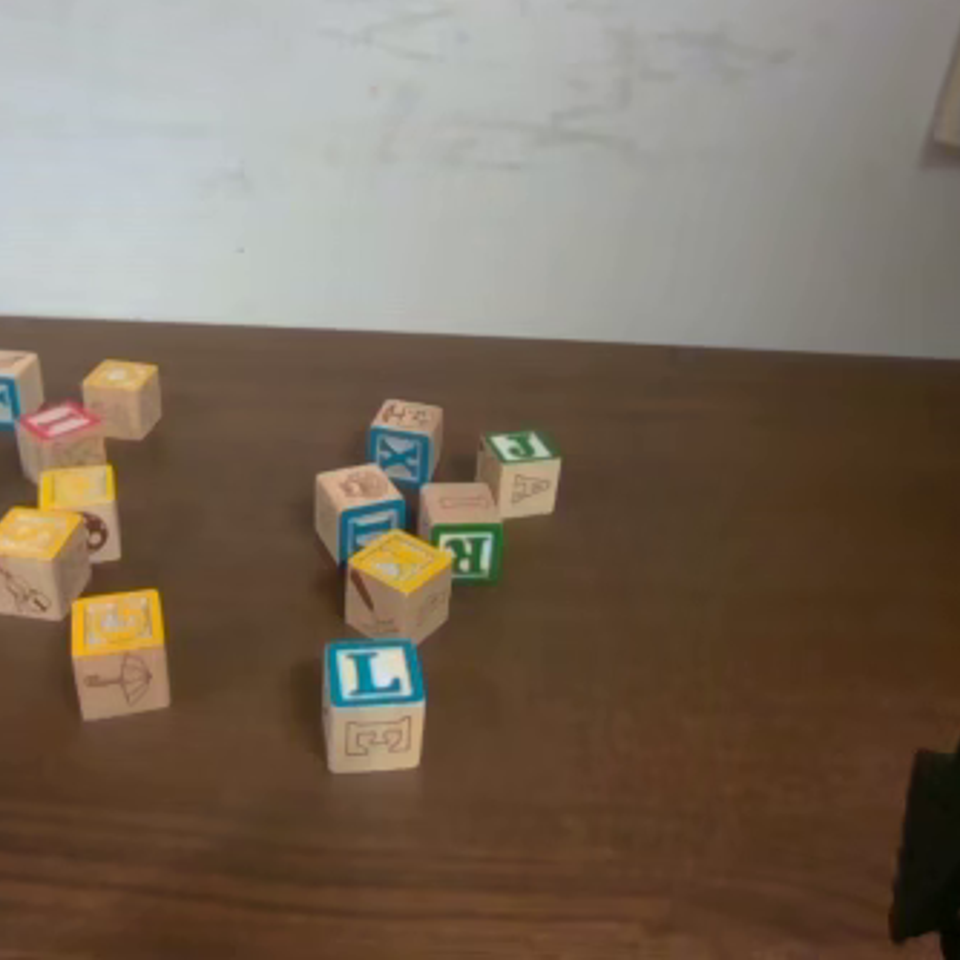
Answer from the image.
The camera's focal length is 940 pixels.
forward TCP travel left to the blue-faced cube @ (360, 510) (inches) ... 11.0
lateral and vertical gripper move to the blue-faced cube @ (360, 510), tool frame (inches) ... left: 0.3 and down: 4.8
